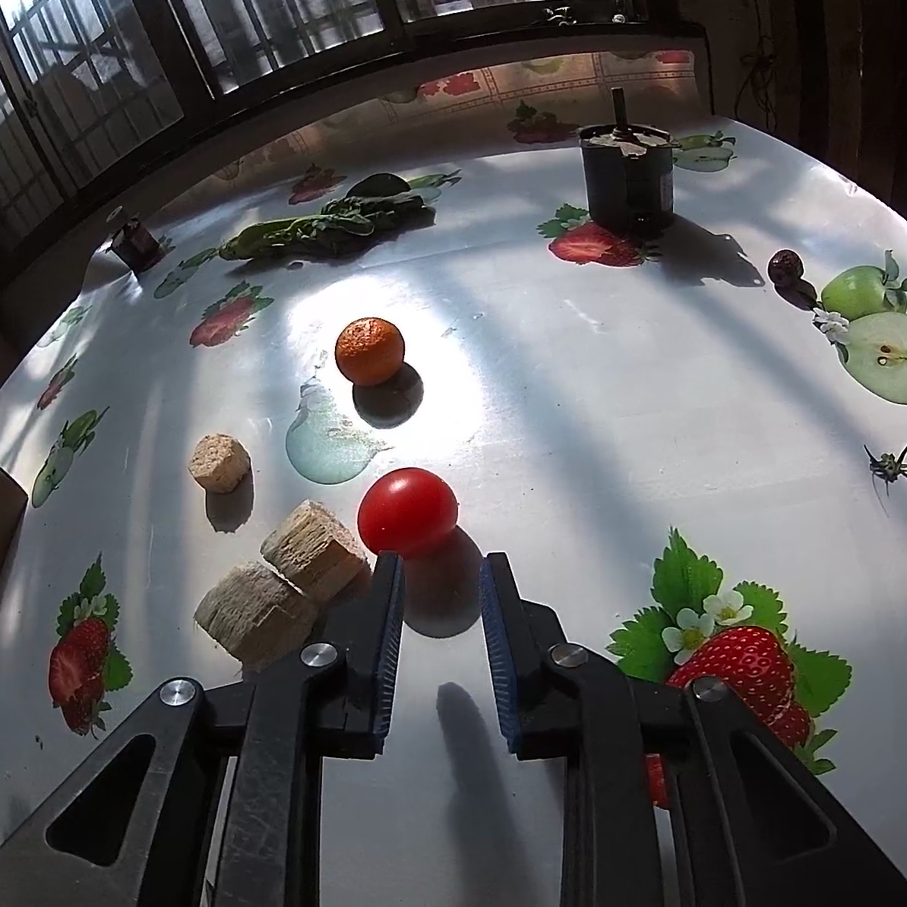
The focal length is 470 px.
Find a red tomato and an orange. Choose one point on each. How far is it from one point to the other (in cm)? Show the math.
Red tomato: at (407, 510), depth ≈ 14.1 cm
Orange: at (369, 349), depth ≈ 20.1 cm
Difference across the image ≈ 6.5 cm
Depth difference = 20.1 − 14.1 = 6.0 cm
Total distance = √(difference across the image² + depth difference²) = √(6.5² + 6.0²) = 8.8 cm
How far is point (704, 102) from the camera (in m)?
0.358
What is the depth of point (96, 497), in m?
0.229
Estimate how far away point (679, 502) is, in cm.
14.0
